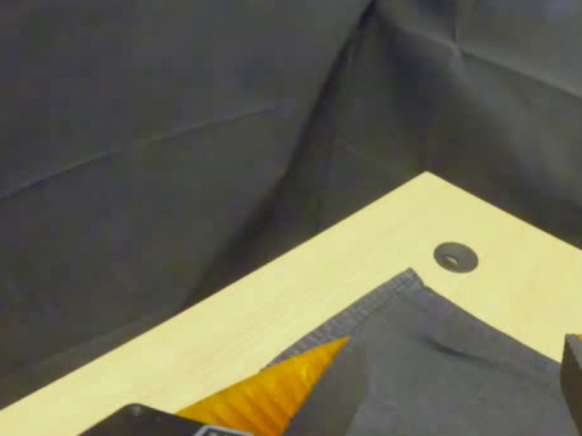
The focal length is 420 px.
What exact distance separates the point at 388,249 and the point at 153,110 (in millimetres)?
551

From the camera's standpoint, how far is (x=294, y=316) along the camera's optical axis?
44.7cm

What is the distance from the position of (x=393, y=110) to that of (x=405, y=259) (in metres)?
0.624

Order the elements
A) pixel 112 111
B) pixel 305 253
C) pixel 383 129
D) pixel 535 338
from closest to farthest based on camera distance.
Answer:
pixel 535 338 → pixel 305 253 → pixel 112 111 → pixel 383 129

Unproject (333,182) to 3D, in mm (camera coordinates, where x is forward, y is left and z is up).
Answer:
(1305, -137, 127)

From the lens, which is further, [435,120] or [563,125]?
[435,120]

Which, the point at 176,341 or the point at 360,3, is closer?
the point at 176,341

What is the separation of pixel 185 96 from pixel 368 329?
2.067 feet

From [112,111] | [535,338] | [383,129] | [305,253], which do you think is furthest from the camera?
[383,129]

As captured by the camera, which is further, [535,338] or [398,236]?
[398,236]

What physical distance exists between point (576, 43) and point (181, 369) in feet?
2.712

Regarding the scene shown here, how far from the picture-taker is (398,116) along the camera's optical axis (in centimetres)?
98.3

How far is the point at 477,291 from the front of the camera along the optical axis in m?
0.451

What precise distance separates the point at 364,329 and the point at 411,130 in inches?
27.71

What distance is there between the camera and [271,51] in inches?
34.00

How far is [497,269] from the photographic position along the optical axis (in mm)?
477

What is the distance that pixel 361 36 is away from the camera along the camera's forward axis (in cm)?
100.6

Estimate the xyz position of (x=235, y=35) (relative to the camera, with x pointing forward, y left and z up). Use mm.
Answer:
(774, 146, 412)

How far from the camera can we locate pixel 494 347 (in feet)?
1.241

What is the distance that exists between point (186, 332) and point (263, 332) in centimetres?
8.7

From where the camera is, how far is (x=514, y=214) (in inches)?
30.37

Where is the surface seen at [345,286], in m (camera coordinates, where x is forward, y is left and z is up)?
(0.481, -0.061, -0.092)

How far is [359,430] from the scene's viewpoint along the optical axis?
32.3 cm
